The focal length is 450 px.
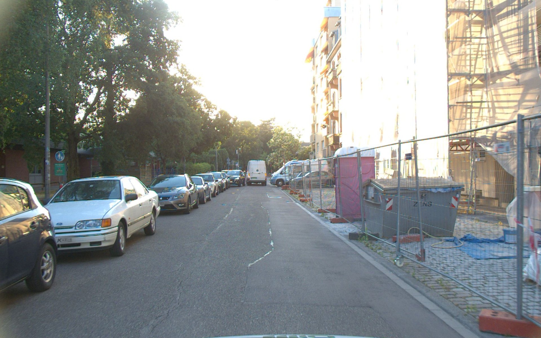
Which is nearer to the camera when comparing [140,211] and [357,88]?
[140,211]

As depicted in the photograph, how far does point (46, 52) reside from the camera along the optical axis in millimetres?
12585

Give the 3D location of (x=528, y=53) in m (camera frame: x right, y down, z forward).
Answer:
(7.04, -3.00, 12.63)

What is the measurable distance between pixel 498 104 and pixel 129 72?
18.9m

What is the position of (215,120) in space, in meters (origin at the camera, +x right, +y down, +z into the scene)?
(-7.02, -5.11, 53.51)

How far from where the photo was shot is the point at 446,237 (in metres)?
10.0

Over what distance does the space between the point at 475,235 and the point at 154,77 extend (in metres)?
22.1

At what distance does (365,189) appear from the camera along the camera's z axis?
12436mm

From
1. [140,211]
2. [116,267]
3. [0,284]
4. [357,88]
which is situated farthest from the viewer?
[357,88]

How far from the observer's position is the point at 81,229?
7.68m

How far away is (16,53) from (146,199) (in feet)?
15.6

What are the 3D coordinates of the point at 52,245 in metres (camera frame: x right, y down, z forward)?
(-2.93, 1.00, 6.00)

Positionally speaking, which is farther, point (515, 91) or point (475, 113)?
point (475, 113)

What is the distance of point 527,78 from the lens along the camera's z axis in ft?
49.4

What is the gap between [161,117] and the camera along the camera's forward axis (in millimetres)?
27347

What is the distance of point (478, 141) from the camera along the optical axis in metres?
14.9

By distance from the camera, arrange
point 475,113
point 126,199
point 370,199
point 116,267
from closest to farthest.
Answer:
point 116,267 → point 126,199 → point 370,199 → point 475,113

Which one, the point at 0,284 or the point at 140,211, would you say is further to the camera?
the point at 140,211

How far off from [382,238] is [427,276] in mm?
2723

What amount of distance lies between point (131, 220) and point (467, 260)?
6233 mm

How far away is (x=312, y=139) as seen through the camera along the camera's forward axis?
71.4 metres

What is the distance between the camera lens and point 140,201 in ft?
32.4

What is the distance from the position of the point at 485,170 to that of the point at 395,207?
946 cm
